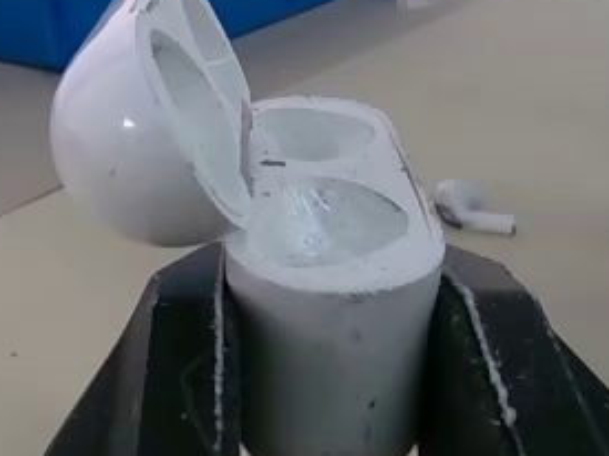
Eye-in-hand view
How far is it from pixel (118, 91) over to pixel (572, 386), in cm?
4.3 cm
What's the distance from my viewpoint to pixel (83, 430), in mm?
68 mm
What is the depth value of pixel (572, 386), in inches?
2.8 in
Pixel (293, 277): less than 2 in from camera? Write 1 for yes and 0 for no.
0
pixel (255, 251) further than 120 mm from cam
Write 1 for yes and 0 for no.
0
